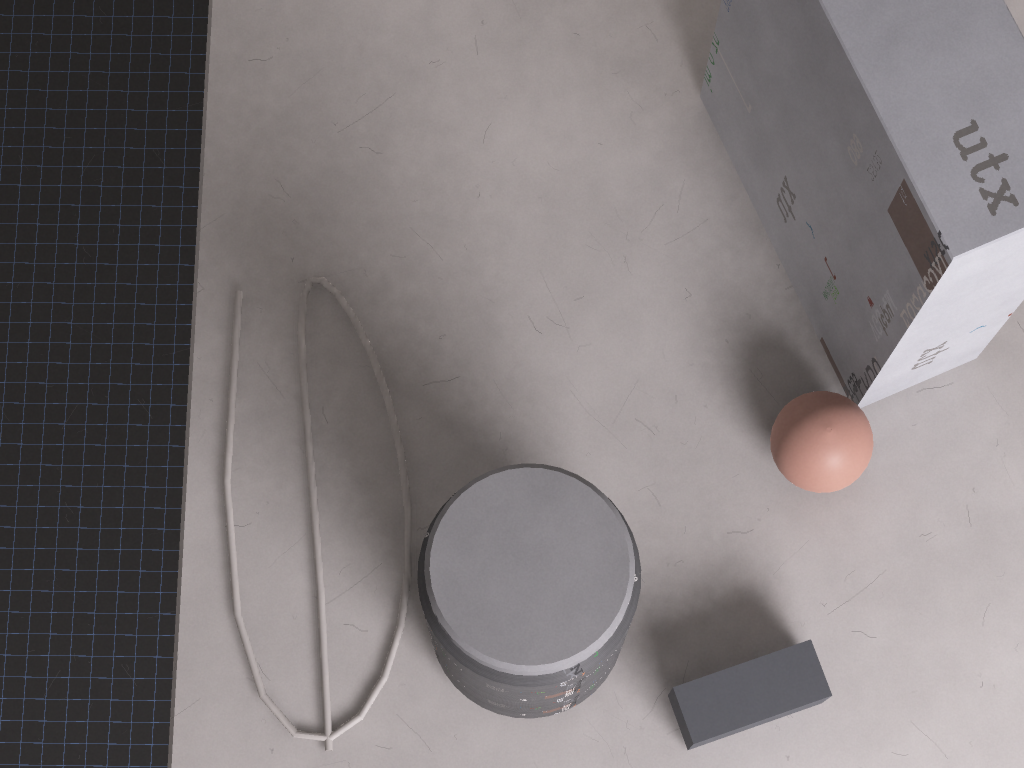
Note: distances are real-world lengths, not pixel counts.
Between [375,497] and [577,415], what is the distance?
9.4cm

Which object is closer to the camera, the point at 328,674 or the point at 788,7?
the point at 788,7

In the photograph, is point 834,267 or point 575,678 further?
point 834,267

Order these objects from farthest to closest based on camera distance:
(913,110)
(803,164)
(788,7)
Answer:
1. (803,164)
2. (788,7)
3. (913,110)

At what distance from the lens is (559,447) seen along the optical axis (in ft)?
2.959

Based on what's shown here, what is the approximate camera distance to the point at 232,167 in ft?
3.065

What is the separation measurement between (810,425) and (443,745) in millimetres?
201

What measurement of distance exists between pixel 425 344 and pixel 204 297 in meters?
0.099

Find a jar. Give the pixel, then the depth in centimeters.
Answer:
[528, 589], 74.4 centimeters

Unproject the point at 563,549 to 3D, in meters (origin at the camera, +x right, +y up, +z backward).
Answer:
(0.018, -0.059, -0.748)

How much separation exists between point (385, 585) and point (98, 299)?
2.840 feet

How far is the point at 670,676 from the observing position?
877 mm

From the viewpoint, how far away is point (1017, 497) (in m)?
0.896

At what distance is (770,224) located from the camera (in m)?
0.913

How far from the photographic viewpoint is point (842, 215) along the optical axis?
803 millimetres

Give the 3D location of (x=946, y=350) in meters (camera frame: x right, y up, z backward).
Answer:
(0.178, 0.014, -0.861)

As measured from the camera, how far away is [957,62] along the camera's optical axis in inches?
28.34

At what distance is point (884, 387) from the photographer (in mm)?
881
